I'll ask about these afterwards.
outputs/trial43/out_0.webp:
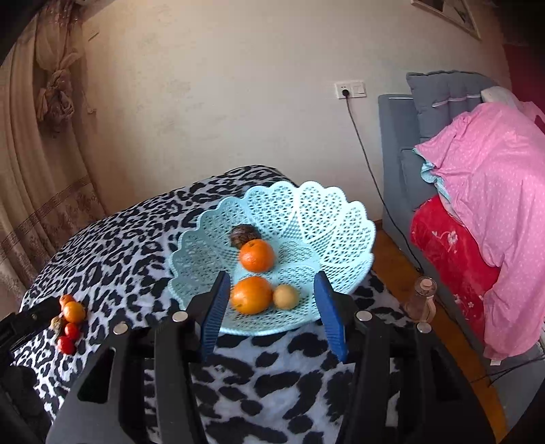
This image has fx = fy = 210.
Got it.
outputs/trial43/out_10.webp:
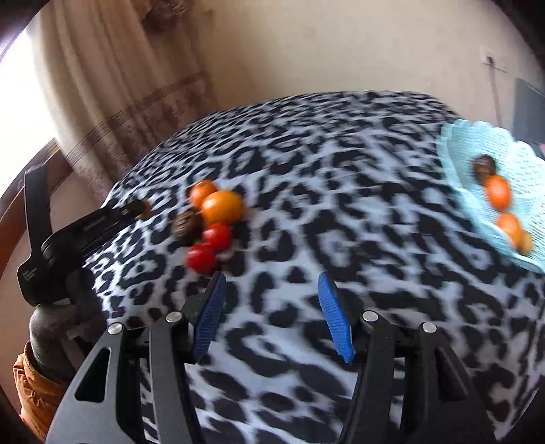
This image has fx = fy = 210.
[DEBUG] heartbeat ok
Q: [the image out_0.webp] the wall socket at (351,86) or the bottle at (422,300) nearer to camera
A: the bottle
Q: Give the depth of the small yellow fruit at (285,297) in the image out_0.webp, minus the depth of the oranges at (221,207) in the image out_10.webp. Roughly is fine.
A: -3 cm
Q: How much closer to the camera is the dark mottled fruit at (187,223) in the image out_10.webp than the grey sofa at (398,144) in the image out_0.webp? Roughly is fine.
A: 68 cm
